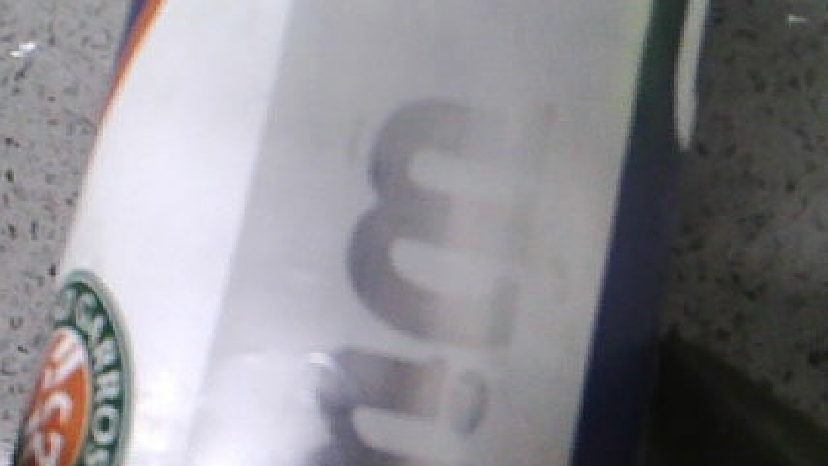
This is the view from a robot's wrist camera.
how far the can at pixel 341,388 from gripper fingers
Approximately 2.8 centimeters
